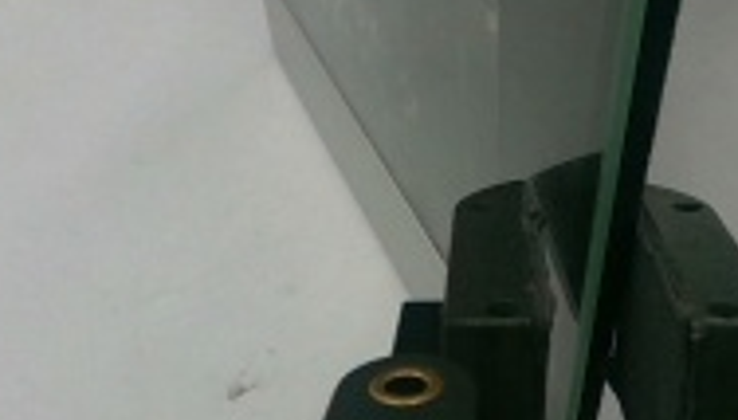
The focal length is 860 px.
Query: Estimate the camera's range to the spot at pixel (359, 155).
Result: 21.2 cm
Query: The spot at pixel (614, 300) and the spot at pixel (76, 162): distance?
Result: 18.4 cm
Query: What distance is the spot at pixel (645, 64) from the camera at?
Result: 7.2 cm
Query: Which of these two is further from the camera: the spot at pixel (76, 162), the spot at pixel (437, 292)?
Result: the spot at pixel (76, 162)
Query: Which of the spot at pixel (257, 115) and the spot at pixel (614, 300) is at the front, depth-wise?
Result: the spot at pixel (614, 300)
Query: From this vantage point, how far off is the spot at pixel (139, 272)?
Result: 21.0 cm
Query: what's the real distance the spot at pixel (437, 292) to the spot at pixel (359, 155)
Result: 5.0 cm
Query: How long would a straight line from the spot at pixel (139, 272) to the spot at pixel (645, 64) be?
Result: 16.0 cm
